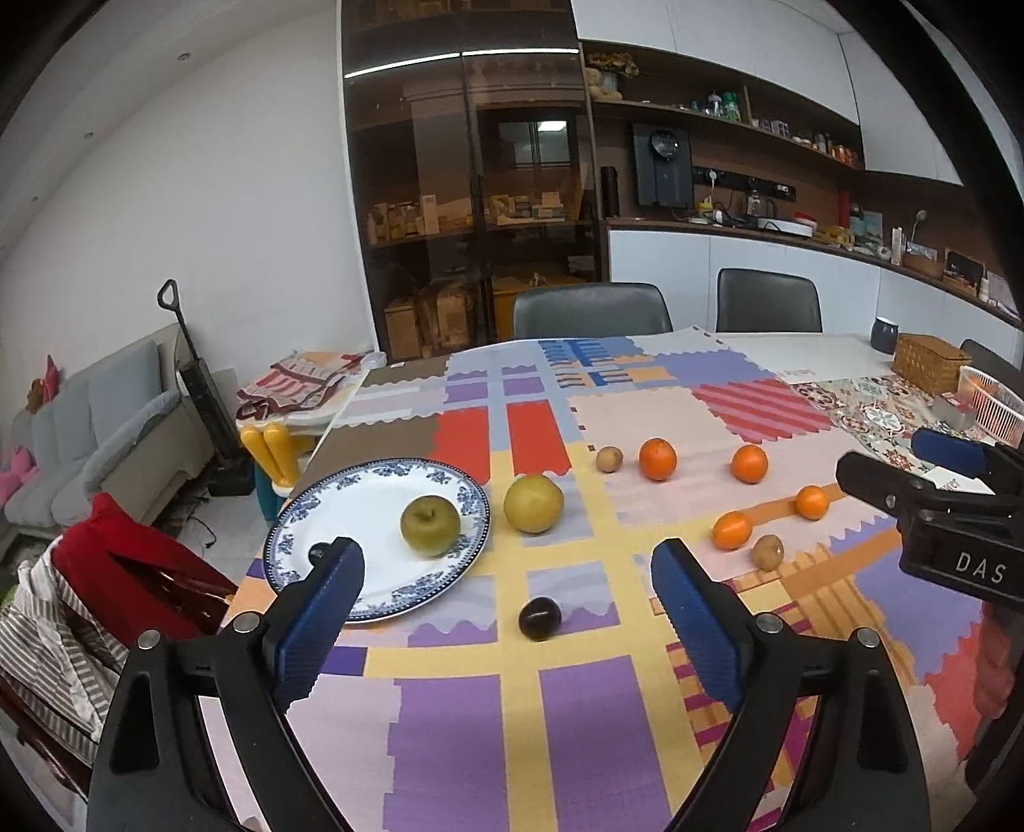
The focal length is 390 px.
In the camera image, the small tan fruit at column 609, row 457 is absent from which side of the green apple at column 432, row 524: right or left?
Options: right | left
left
If the wrist camera were aimed at the green apple, which way should it pan to aim at the small tan fruit at column 609, row 457, left or right?
Options: right | left
right
